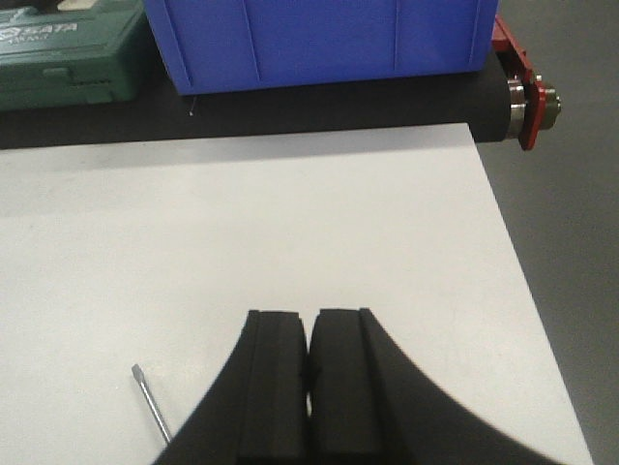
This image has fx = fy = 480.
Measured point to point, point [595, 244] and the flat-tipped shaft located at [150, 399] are 1.384 meters apart.
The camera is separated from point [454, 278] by 0.462 meters.
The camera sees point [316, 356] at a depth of 0.096 meters.
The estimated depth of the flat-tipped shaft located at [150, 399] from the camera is 0.398 meters.
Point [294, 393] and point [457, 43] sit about 0.646 meters from each other.
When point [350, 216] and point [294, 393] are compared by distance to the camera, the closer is point [294, 393].
